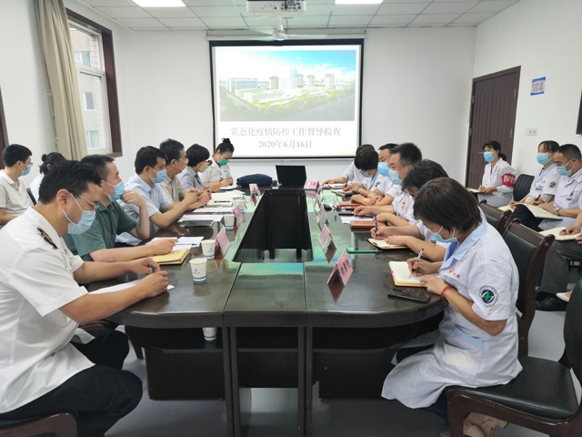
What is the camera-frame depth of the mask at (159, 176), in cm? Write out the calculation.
Opposite edges: (150, 176), (166, 176)
Physical size parallel to the image plane: about 10.6 cm
Apparent size = 166 - 150 = 16 px
Focal length: about 450 px
Depth = focal length * physical size / apparent size = 450 * 10.6 / 16 = 298.1 cm
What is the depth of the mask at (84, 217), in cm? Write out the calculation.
Opposite edges: (71, 193), (71, 234)
Physical size parallel to the image plane: about 14.6 cm
Apparent size = 234 - 193 = 41 px
Depth = focal length * physical size / apparent size = 450 * 14.6 / 41 = 160.2 cm
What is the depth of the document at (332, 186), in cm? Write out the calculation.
Opposite edges: (321, 187), (343, 186)
Physical size parallel to the image plane: about 23.3 cm
Apparent size = sqrt((343 - 321)^2 + (187 - 186)^2) = 22 px
Depth = focal length * physical size / apparent size = 450 * 23.3 / 22 = 476.6 cm
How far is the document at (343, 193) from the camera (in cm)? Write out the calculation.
Opposite edges: (331, 190), (353, 194)
Physical size parallel to the image plane: about 22.2 cm
Apparent size = sqrt((353 - 331)^2 + (194 - 190)^2) = 22 px
Depth = focal length * physical size / apparent size = 450 * 22.2 / 22 = 454.1 cm
